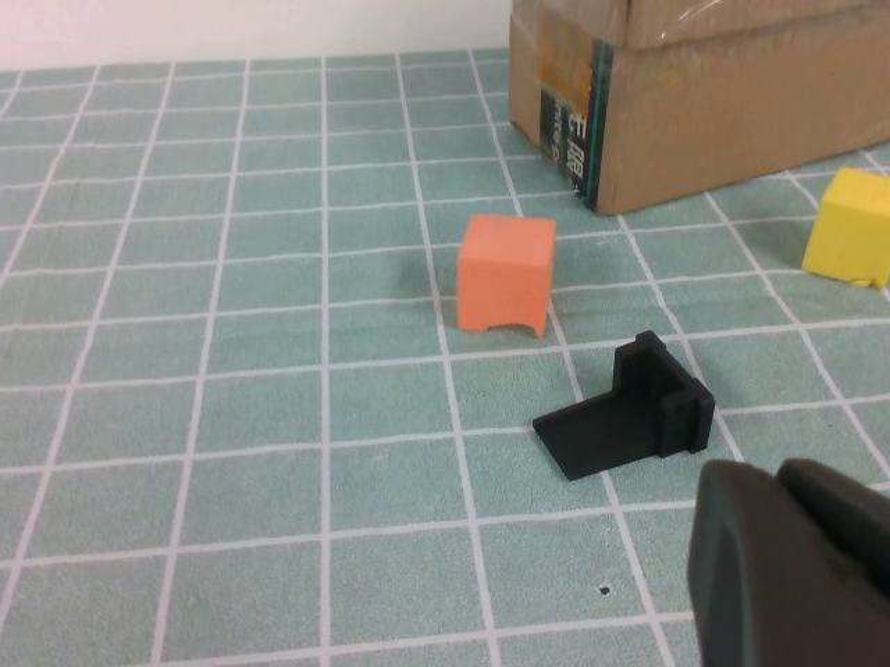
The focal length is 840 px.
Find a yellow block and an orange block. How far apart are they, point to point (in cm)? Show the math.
Yellow block: pixel (851, 227), depth ~ 35.5 cm
Orange block: pixel (508, 273), depth ~ 32.9 cm
Offset across the image ~ 14.6 cm
Depth offset = 35.5 - 32.9 = 2.6 cm
Total distance = sqrt(offset across the image**2 + depth offset**2) = sqrt(14.6**2 + 2.6**2) = 14.8 cm
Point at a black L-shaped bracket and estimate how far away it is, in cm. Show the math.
Position in the image: (629, 409)
Opposite edges: (568, 479), (689, 374)
Size in pixels = sqrt((689 - 568)**2 + (479 - 374)**2) = 160 px
Physical size ~ 5.5 cm
Depth = focal length * physical size / size in pixels = 840 * 5.5 / 160 = 28.9 cm
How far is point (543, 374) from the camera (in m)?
0.331
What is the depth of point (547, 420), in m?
0.309
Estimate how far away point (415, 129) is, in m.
0.490
